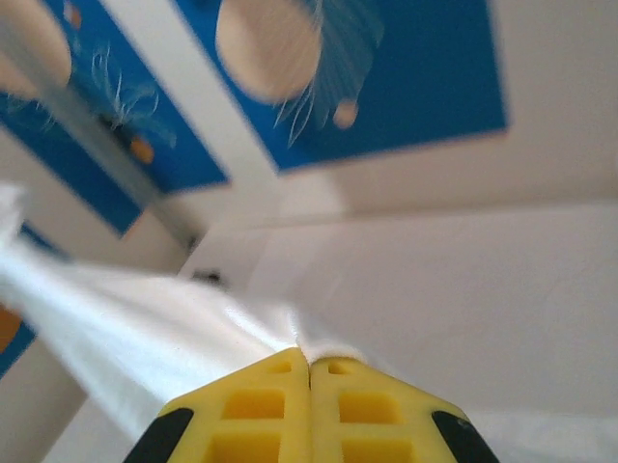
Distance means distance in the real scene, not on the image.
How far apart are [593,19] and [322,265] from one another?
49.7 centimetres

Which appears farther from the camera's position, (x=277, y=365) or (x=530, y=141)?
(x=530, y=141)

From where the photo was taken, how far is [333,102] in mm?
595

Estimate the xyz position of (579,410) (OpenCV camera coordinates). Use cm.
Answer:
(27.0, 17.8, 37.3)

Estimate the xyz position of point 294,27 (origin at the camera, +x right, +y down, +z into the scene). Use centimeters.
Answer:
(-1.7, -28.5, 52.7)

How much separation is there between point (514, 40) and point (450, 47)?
7.2cm

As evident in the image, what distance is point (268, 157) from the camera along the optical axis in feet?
2.404

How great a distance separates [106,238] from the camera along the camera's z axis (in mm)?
871

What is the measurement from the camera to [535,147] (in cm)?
53.4

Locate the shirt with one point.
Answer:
(145, 333)

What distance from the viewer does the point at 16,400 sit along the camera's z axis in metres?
0.702

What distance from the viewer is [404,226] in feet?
2.190

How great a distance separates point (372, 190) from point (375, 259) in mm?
137

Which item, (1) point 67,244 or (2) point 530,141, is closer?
(2) point 530,141

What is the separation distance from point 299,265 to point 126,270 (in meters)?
0.458

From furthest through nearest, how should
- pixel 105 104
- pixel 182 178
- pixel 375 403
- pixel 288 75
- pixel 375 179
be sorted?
pixel 182 178, pixel 105 104, pixel 375 179, pixel 288 75, pixel 375 403

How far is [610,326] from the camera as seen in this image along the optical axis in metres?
0.411

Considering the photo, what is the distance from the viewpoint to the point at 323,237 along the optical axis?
747 millimetres
